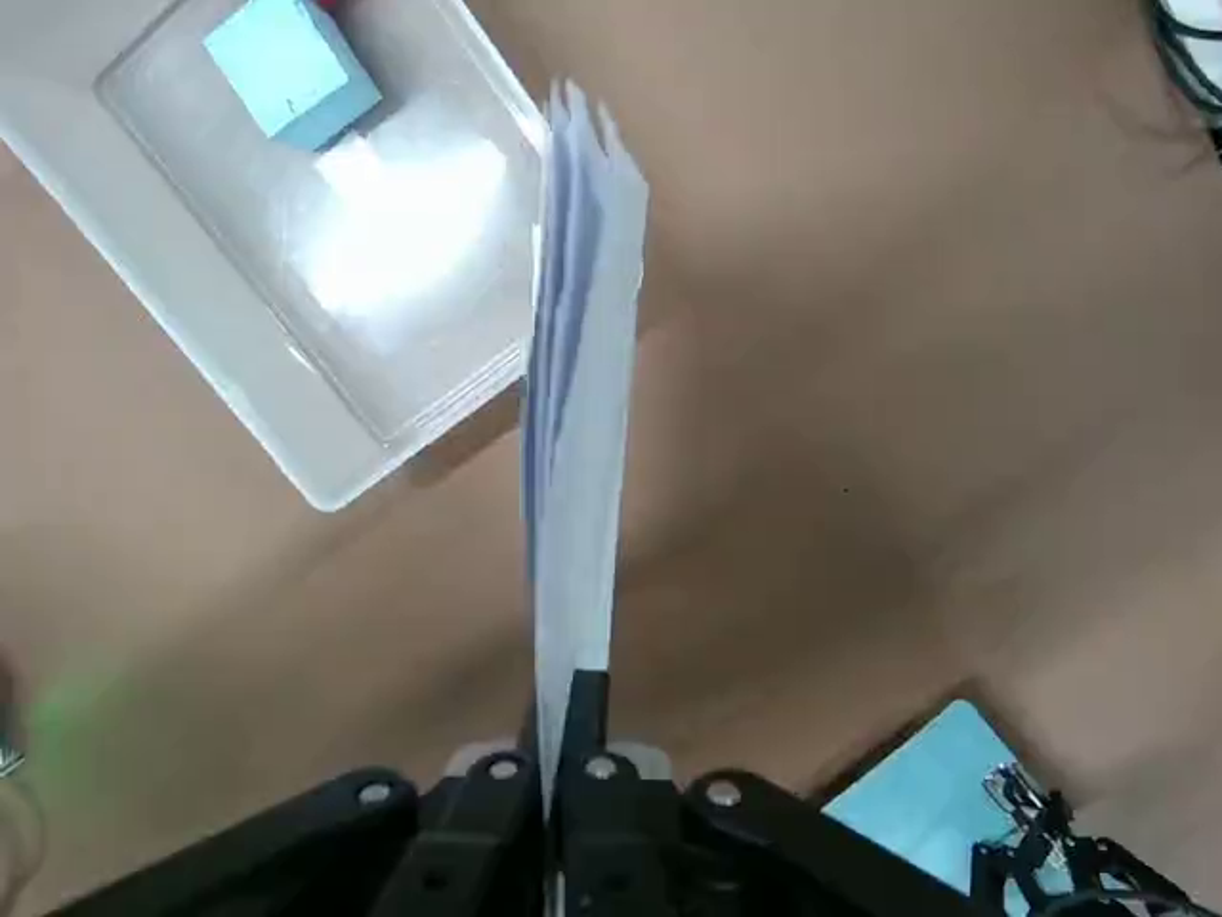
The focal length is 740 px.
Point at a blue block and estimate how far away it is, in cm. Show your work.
Position in the image: (281, 52)
Edges: (244, 102), (340, 35)
Apparent span = sqrt((340 - 244)**2 + (102 - 35)**2) = 117 px
Physical span ~ 6.8 cm
Distance from the camera = focal length * physical span / apparent span = 740 * 6.8 / 117 = 43.0 cm
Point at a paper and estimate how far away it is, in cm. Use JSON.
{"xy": [596, 191], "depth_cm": 15.3}
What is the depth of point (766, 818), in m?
0.097
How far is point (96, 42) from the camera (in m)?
0.456
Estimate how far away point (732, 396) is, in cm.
51.2
